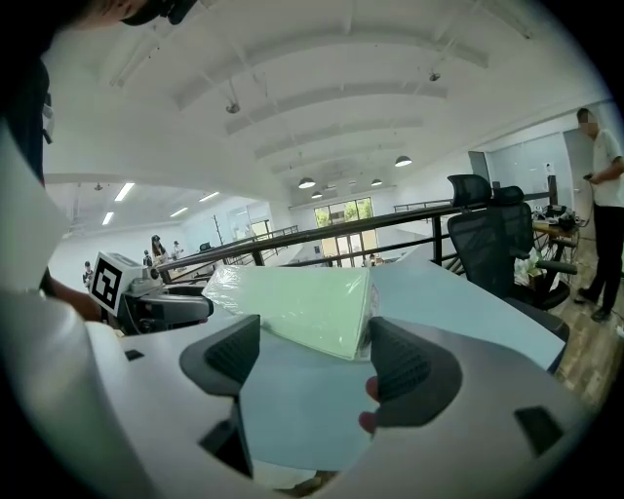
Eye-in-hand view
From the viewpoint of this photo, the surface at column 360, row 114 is 3.1 m away.
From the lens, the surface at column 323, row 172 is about 6.2 m away.
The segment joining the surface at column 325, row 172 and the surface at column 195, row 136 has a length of 5.2 m.
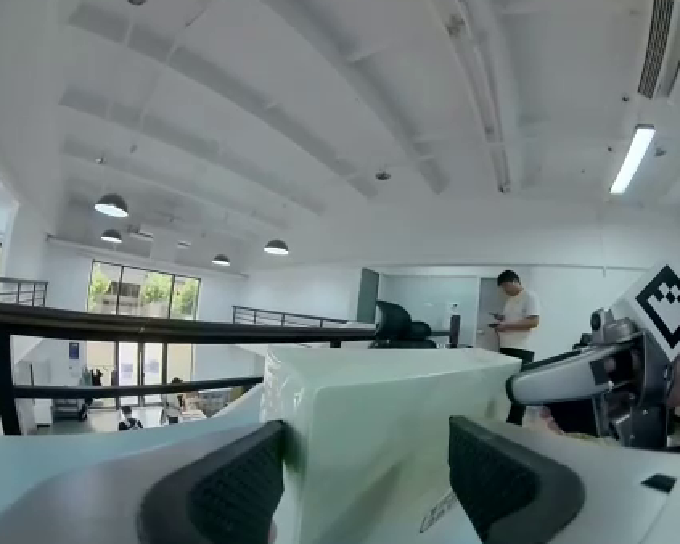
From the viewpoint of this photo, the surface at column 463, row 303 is 5.1 m away.
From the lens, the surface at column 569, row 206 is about 2.8 m away.
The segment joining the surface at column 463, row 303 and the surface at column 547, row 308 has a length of 2.3 m.
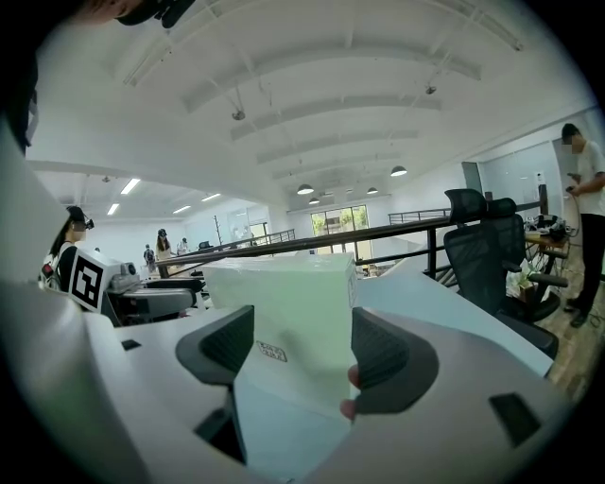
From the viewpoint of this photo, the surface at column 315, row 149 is 4.2 m away.
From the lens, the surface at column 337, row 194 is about 6.5 m away.
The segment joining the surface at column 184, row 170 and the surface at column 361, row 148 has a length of 5.3 m.
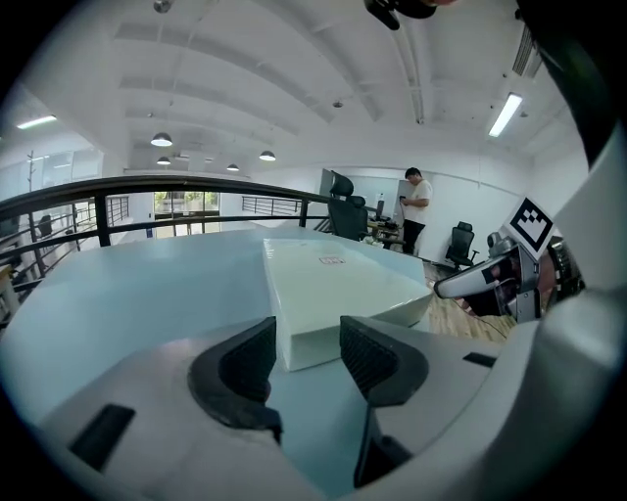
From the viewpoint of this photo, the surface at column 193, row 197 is 5.3 m away.
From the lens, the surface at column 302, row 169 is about 5.2 m away.
